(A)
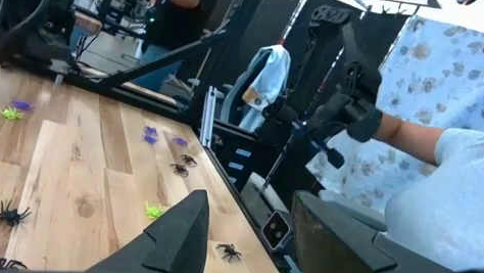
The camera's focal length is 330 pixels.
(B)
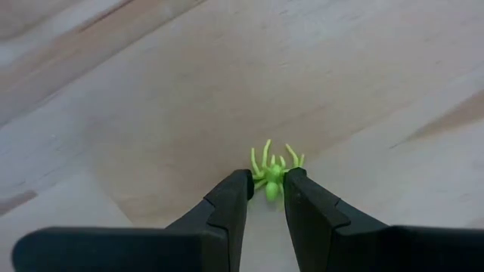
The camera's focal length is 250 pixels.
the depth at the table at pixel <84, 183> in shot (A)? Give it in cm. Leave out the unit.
40
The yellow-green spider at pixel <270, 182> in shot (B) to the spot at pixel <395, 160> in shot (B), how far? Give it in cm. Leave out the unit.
5
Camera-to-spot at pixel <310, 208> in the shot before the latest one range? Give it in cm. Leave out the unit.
9
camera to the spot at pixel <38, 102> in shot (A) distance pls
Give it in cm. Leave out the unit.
53
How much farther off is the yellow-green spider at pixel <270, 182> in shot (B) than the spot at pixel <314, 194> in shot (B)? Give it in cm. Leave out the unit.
2
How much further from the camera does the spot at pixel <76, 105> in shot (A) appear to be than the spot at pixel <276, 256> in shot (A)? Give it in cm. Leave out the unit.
13
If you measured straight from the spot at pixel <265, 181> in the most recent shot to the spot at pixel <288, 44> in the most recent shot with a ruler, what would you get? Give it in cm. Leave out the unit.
5
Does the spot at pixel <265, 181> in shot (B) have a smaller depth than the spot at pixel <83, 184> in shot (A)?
yes
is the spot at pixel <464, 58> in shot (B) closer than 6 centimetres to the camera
no
